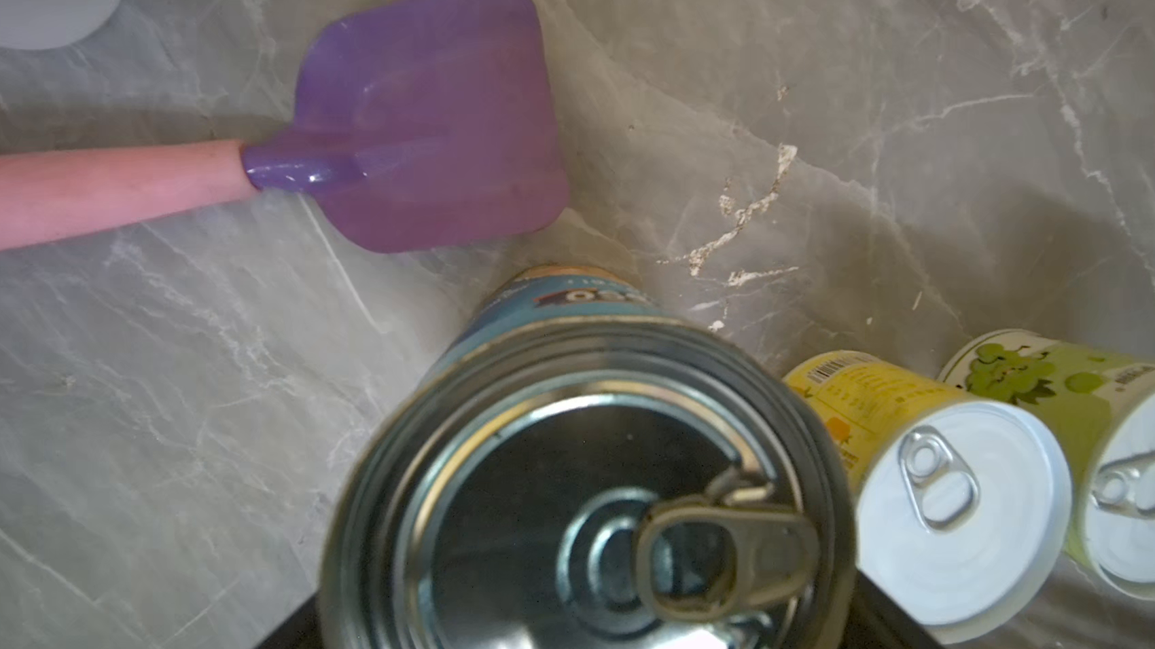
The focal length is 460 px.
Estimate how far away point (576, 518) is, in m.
0.07
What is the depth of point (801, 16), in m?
0.17
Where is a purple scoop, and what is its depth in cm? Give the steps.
Position in the image: (418, 146)
Edges: (245, 149), (550, 94)
Size in pixels = √((550 - 245)² + (149 - 94)²) = 310 px
Actual size ≈ 10.0 cm
Distance from the camera = focal length · actual size / size in pixels = 460 · 10.0 / 310 = 14.8 cm
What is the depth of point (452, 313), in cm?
17.3
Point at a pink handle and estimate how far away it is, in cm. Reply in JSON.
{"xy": [105, 180], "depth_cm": 13.2}
